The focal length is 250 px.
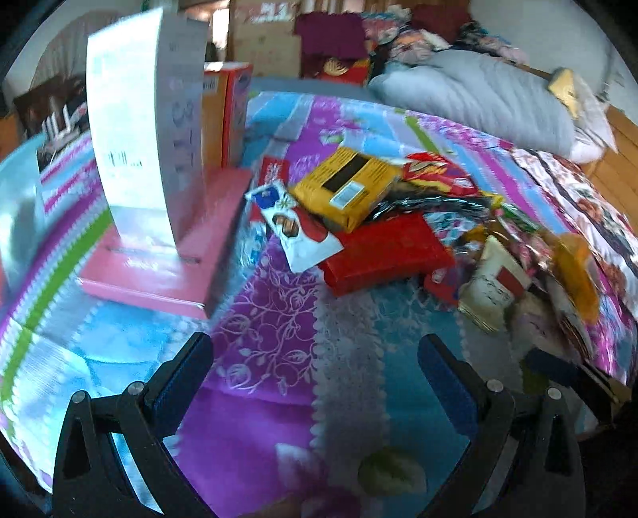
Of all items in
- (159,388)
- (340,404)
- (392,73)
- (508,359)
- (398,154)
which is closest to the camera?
(159,388)

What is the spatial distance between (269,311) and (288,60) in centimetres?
164.3

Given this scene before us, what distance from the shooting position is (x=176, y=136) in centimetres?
12.2

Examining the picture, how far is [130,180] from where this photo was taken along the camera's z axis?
120 millimetres

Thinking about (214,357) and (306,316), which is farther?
(306,316)

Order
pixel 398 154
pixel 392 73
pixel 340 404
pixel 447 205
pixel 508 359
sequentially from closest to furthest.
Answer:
1. pixel 340 404
2. pixel 508 359
3. pixel 447 205
4. pixel 398 154
5. pixel 392 73

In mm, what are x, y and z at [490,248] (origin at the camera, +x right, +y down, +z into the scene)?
(159, -16, 185)

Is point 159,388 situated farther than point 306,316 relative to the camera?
No

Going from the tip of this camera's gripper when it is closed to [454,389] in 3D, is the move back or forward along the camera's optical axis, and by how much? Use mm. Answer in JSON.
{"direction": "back", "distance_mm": 57}

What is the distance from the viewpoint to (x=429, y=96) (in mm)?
635

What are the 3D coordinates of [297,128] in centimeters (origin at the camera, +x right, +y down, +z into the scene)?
(-3.8, -25.4, 40.3)

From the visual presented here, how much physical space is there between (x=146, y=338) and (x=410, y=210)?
0.780 feet

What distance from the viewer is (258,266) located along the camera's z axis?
0.18m

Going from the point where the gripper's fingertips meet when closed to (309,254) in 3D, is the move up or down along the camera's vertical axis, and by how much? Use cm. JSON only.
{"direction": "up", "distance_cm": 4.3}

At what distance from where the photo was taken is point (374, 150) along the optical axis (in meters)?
0.38

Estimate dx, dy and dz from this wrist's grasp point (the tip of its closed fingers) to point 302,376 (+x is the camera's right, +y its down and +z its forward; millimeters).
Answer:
(-9, 31, 4)

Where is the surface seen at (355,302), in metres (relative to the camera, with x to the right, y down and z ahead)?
(0.028, 0.027, 0.177)

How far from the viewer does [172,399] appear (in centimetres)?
6.4

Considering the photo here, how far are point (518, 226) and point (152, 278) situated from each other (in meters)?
0.35

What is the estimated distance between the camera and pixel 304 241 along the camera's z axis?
7.29 inches

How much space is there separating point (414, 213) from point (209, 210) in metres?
0.19

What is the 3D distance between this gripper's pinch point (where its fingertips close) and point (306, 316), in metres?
0.03

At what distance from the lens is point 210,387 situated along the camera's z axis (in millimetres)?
118

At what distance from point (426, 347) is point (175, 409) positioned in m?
0.11

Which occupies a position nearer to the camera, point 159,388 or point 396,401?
point 159,388

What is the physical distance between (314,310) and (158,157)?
14.3 cm

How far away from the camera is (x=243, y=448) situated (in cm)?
10.0
